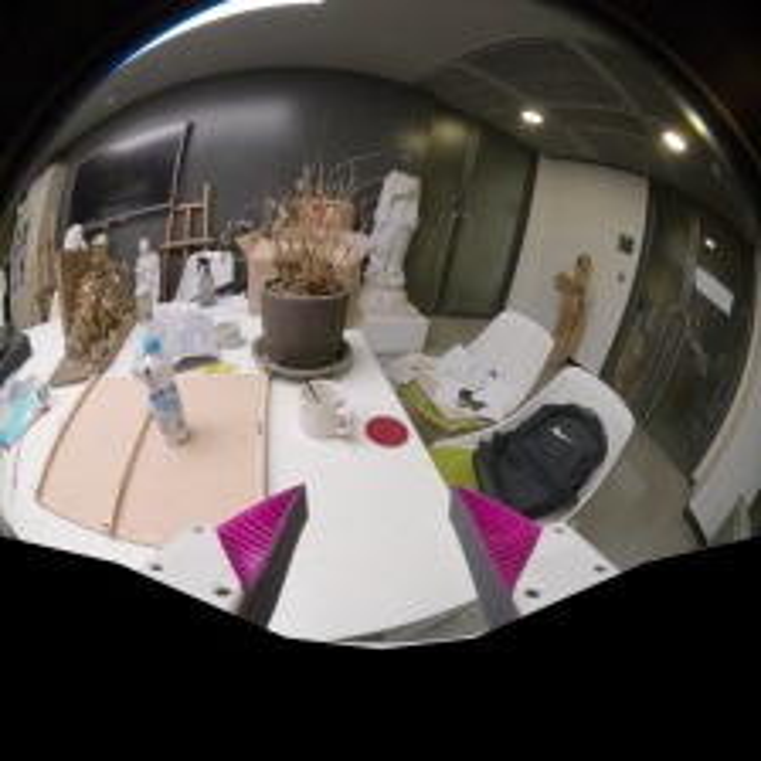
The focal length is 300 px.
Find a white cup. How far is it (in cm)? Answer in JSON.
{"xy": [327, 416], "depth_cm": 52.8}
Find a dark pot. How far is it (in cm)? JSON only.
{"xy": [300, 331], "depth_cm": 65.3}
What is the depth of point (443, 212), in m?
2.952
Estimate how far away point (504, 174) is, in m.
2.837
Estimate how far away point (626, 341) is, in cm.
243.2
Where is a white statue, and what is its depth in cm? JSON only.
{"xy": [399, 219], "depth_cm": 212.4}
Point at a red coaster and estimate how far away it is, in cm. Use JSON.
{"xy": [385, 433], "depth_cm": 60.0}
